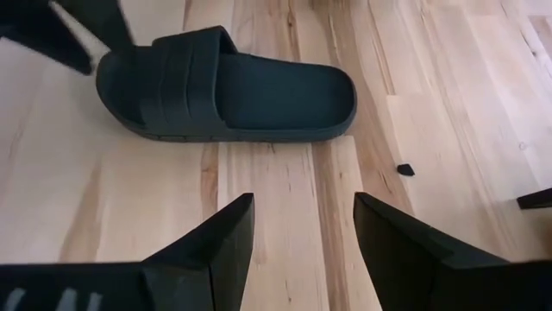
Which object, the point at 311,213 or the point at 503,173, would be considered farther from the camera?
the point at 503,173

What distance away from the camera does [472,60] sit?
33.1 cm

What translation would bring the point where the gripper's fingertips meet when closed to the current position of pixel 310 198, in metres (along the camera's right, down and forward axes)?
(0.015, 0.019, 0.142)

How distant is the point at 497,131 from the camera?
29.5 centimetres

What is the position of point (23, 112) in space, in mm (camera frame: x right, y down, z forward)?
(-242, -40, 261)

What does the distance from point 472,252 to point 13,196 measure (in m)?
0.315

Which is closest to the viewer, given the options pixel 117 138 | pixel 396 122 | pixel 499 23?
pixel 117 138

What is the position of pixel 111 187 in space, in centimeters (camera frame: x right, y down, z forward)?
(-14.6, 2.7, 24.0)

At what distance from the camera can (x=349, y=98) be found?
0.844ft

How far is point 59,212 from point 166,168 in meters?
0.090

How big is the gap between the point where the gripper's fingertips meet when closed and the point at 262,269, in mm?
139

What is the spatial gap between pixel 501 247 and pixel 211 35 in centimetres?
31.1

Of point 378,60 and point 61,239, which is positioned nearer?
point 61,239

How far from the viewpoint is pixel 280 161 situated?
0.262 metres

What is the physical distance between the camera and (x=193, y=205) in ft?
0.788

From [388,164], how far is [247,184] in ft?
0.443

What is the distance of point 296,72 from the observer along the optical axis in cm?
26.8

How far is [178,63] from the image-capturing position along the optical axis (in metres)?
0.225

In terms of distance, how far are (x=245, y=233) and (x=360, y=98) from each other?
0.244 metres

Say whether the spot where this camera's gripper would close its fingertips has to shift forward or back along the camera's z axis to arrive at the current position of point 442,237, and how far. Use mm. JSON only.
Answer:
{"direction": "back", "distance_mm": 38}

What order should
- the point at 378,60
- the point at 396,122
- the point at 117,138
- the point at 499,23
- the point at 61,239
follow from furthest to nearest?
the point at 499,23, the point at 378,60, the point at 396,122, the point at 117,138, the point at 61,239

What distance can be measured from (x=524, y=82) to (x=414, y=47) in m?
0.133

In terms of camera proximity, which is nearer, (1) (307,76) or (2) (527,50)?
(1) (307,76)

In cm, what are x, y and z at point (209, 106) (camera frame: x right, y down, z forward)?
(-5.5, -3.8, 21.5)

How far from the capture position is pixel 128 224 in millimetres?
230

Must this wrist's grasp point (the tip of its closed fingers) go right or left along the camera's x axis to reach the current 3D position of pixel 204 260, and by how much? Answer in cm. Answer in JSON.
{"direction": "left", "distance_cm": 2.7}

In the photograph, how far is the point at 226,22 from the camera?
0.324m
